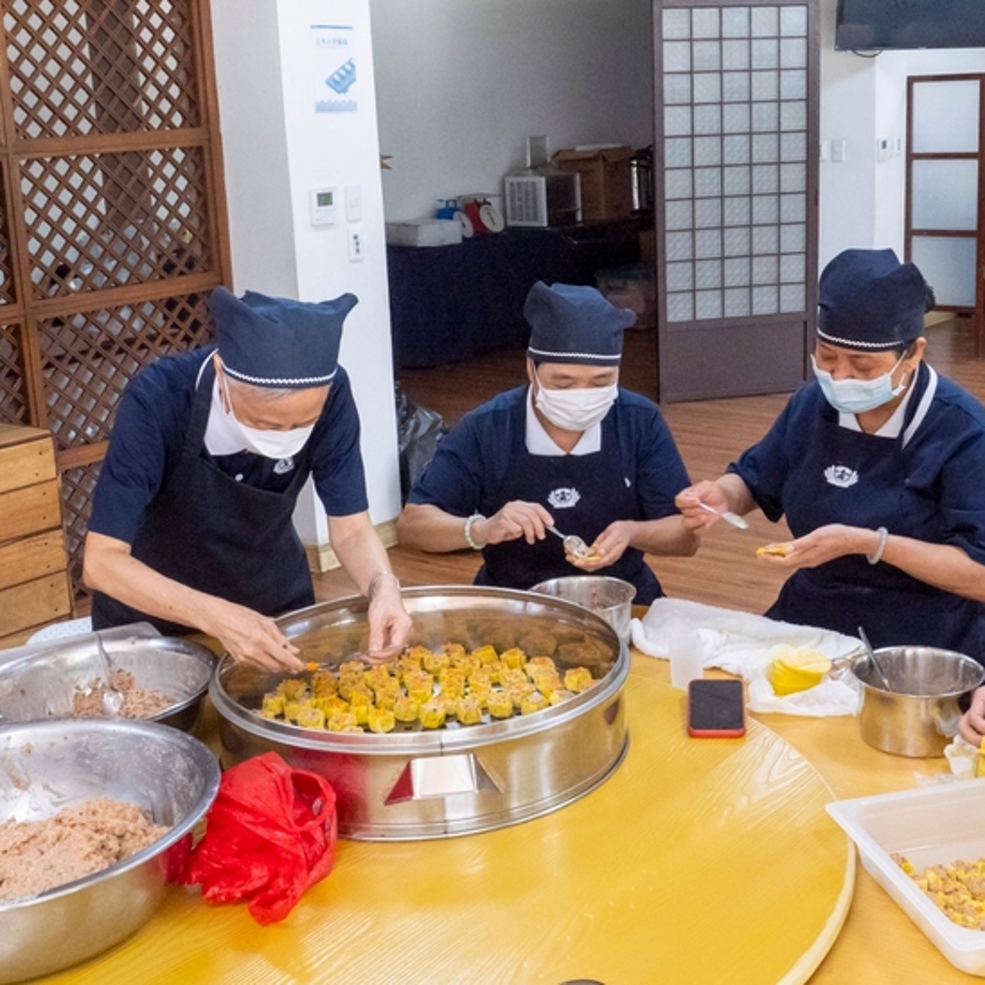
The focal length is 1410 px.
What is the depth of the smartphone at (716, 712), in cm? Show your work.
Edge pixels: (716, 679), (716, 737)
Real size parallel to the image plane: about 8.7 cm
Size in the image = 737 - 679 = 58 px
Depth = focal length * real size / size in the image = 1410 * 8.7 / 58 = 211.5 cm
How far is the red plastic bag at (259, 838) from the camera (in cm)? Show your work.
Edge pixels: (275, 752), (214, 903)
Real size parallel to the image plane: about 19.4 cm
Size in the image = sqrt((275 - 214)^2 + (903 - 752)^2) = 163 px
Depth = focal length * real size / size in the image = 1410 * 19.4 / 163 = 167.8 cm
